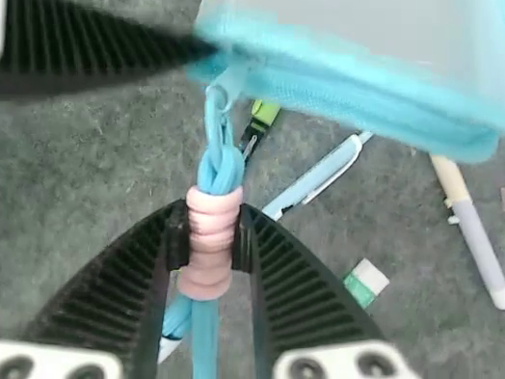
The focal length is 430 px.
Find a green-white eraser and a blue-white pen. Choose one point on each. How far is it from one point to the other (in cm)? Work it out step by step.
Green-white eraser: pixel (365, 281), depth ≈ 25.4 cm
Blue-white pen: pixel (320, 175), depth ≈ 25.8 cm
Difference across the image ≈ 6.6 cm
Depth difference = 25.8 - 25.4 = 0.4 cm
Straight-line distance = √(difference across the image² + depth difference²) = √(6.6² + 0.4²) = 6.6 cm
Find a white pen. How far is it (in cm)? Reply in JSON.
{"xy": [474, 239], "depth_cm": 26.8}
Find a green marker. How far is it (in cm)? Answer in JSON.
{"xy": [259, 118], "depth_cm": 24.9}
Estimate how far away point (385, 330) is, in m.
0.276
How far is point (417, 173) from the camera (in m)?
0.269
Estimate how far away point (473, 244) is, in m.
0.269
